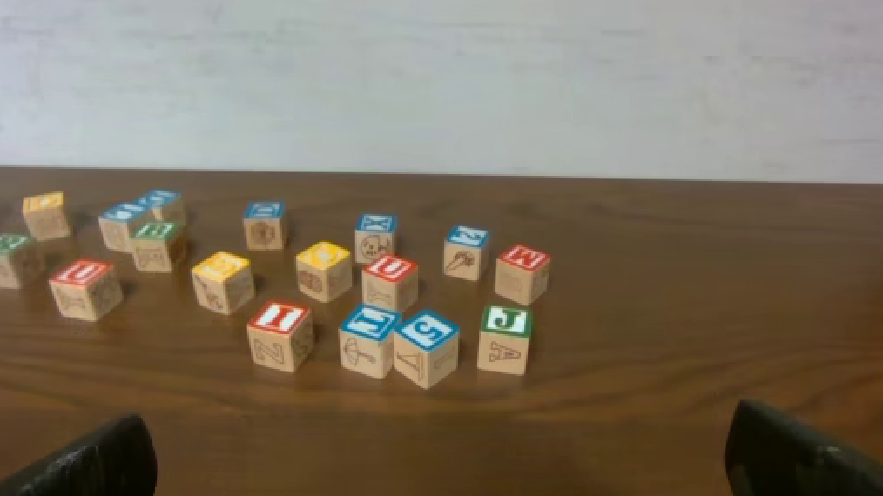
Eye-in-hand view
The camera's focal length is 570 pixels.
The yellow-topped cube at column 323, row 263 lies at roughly 40 cm from the camera.
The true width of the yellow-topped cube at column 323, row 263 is 4 cm.
